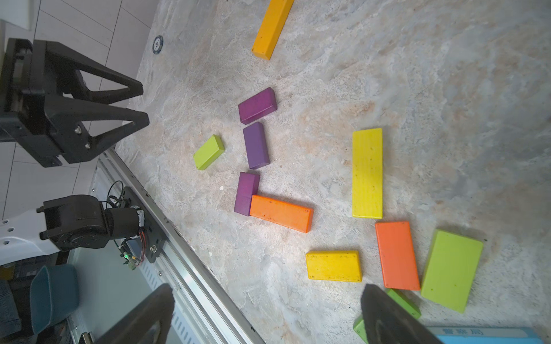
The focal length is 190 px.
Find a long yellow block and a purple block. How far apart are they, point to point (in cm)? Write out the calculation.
Long yellow block: at (267, 36), depth ~ 28.9 cm
Purple block: at (261, 104), depth ~ 29.1 cm
Difference across the image ~ 9.5 cm
Depth difference = 29.1 - 28.9 = 0.2 cm
Distance = sqrt(difference across the image**2 + depth difference**2) = sqrt(9.5**2 + 0.2**2) = 9.5 cm
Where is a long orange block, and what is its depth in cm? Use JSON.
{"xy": [282, 213], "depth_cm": 26.1}
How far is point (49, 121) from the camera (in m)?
0.187
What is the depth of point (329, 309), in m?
0.238
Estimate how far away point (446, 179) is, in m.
0.189
